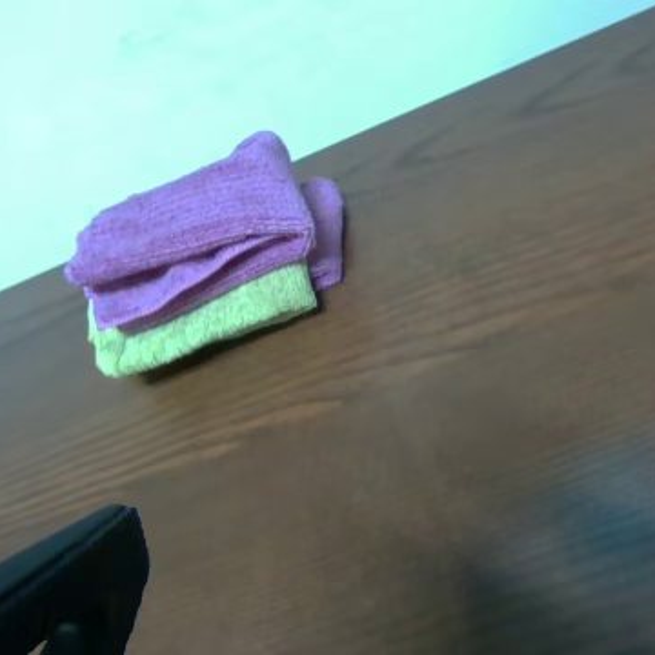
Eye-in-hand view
<question>What's the fingertip-to-target distance if the target is the lime-green microfiber cloth at pixel (272, 299)?
A: 0.191 m B: 0.299 m C: 0.469 m</question>
<answer>B: 0.299 m</answer>
<question>Is the purple cloth at pixel (204, 233) still farther away than 0.4 m along the line the tool tip is pointing?
A: No B: Yes</question>
<answer>A: No</answer>
<question>How far must I translate sideways so my jaws align with the purple cloth at pixel (204, 233)?
A: 0.123 m to the right B: 0.123 m to the left</question>
<answer>B: 0.123 m to the left</answer>
